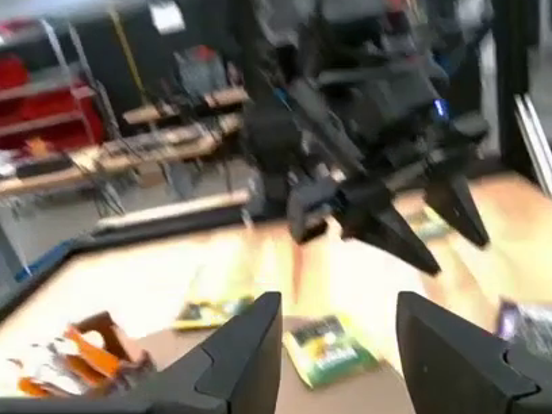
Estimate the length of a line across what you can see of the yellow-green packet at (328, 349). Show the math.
True span ≈ 5.7 cm
Endpoints: (293, 362), (357, 339)
Span in the image = √((357 − 293)² + (362 − 339)²) = 68 px
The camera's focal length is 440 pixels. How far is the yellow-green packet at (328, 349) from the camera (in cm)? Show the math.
Depth = focal length × true span / span in the image = 440 × 5.7 / 68 = 36.9 cm
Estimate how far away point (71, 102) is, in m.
3.989
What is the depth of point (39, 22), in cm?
403.3
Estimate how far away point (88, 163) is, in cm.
200.3
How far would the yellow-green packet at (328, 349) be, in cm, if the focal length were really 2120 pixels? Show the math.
Depth = focal length × true span / span in the image = 2120 × 5.7 / 68 = 177.7 cm
